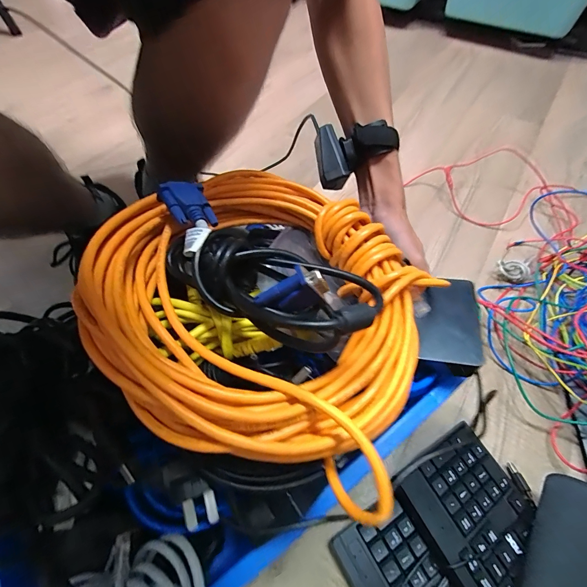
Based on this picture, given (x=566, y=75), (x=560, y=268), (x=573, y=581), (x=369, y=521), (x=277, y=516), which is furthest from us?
(x=566, y=75)

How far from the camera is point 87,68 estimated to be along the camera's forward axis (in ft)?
2.232

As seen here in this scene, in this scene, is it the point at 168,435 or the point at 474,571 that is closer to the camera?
the point at 168,435

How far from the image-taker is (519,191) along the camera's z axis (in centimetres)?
64.7

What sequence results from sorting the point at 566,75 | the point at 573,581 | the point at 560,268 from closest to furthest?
the point at 573,581 < the point at 560,268 < the point at 566,75

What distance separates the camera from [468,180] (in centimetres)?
68.5

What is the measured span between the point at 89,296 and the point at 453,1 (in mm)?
1340

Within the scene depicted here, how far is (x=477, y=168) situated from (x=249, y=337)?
0.719 metres

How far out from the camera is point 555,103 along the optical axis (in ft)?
2.749

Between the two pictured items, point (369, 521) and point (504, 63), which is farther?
point (504, 63)

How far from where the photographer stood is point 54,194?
0.318 m

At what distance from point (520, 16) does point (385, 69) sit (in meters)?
0.887

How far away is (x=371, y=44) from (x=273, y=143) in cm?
41.6

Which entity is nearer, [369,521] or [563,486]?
[369,521]

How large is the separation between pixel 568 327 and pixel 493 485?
28.7cm

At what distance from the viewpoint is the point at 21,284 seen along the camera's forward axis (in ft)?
1.721

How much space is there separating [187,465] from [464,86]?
45.18 inches

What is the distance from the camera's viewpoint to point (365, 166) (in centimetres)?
35.9

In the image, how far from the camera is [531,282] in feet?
1.683

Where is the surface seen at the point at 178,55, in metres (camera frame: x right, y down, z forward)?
(-0.091, -0.188, 0.246)

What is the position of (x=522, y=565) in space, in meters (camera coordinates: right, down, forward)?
(0.229, 0.272, 0.312)

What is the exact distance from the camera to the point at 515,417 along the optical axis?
16.56 inches

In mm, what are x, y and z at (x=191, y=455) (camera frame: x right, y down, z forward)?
(-68, 108, 208)
